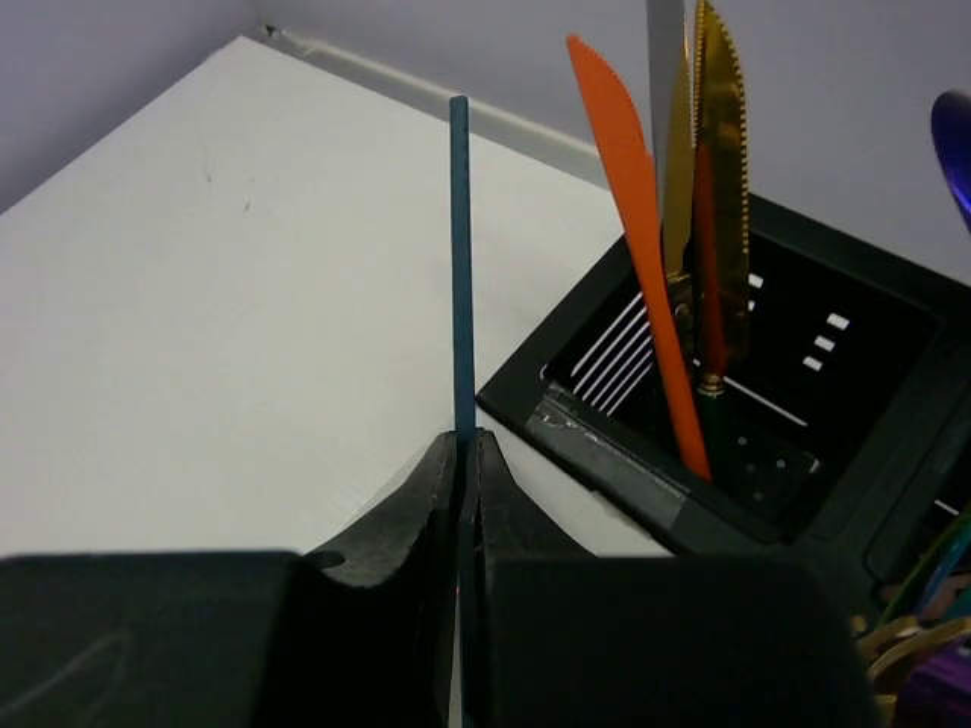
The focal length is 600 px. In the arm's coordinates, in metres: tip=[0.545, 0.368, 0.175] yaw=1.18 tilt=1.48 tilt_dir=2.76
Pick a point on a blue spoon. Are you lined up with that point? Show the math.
Blue spoon: at (949, 112)
Going straight down, the gripper lands at: (521, 589)
Gap right in the image: about 0.116 m
Gap up in the image: about 0.053 m
Image right, in the arm's axes = (cos(yaw), sin(yaw)) = (cos(1.18), sin(1.18)) = (0.381, 0.925)
Image up, in the arm's axes = (-sin(yaw), cos(yaw)) = (-0.925, 0.381)
Move = gap right * image right + gap up * image up = 0.116 * (0.381, 0.925) + 0.053 * (-0.925, 0.381) = (-0.005, 0.127) m
Target = tip + move = (0.545, 0.368) + (-0.005, 0.127) = (0.540, 0.495) m
Length of the move = sqrt((-0.005)^2 + 0.127^2) = 0.127 m
Lined up (within 0.02 m)? 0.127 >= 0.02, so no
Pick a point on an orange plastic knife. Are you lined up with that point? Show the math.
Orange plastic knife: at (612, 112)
Going straight down, the gripper lands at: (521, 589)
Gap right in the image: about 0.045 m
Gap up in the image: about 0.076 m
Image right, in the arm's axes = (cos(yaw), sin(yaw)) = (cos(1.18), sin(1.18)) = (0.381, 0.925)
Image up, in the arm's axes = (-sin(yaw), cos(yaw)) = (-0.925, 0.381)
Move = gap right * image right + gap up * image up = 0.045 * (0.381, 0.925) + 0.076 * (-0.925, 0.381) = (-0.053, 0.071) m
Target = tip + move = (0.545, 0.368) + (-0.053, 0.071) = (0.492, 0.439) m
Length of the move = sqrt((-0.053)^2 + 0.071^2) = 0.089 m
Lined up (within 0.02 m)? 0.089 >= 0.02, so no
